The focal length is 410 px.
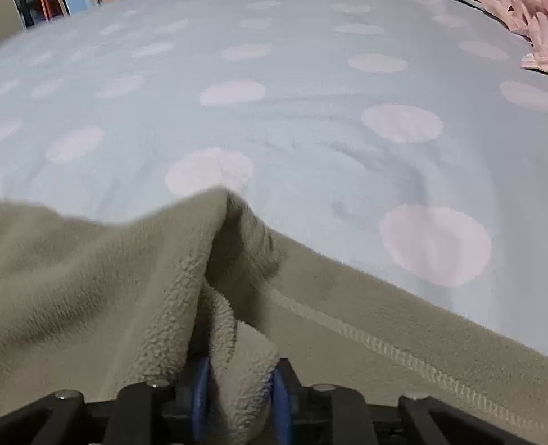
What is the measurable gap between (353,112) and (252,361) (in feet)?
1.00

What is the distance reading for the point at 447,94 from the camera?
402 millimetres

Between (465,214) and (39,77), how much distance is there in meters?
0.75

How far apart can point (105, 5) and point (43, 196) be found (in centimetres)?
111.1

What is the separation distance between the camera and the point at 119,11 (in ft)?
3.29

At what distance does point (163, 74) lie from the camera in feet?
1.76

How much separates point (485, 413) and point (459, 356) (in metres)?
0.03

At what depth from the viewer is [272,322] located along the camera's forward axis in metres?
0.19

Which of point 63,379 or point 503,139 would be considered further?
point 503,139

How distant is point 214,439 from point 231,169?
24.5 centimetres

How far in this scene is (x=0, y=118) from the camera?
1.797 feet

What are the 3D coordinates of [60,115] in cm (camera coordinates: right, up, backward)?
(-27.8, 14.9, -49.5)

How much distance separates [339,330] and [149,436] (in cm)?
13.4

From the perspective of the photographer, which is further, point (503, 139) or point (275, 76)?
point (275, 76)

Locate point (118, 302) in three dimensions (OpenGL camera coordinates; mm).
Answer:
(-61, -31, -156)

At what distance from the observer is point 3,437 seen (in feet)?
0.20

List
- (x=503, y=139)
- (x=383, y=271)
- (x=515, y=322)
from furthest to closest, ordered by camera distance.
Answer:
(x=503, y=139) → (x=383, y=271) → (x=515, y=322)

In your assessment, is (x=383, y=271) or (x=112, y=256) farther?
(x=383, y=271)

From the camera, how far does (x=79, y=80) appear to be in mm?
593

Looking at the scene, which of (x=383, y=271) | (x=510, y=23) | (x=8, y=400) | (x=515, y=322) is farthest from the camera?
(x=510, y=23)

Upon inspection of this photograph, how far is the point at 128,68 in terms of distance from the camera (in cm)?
58.7

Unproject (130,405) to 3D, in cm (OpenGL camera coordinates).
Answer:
(-2.9, -3.8, -7.8)

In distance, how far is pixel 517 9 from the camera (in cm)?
57.3
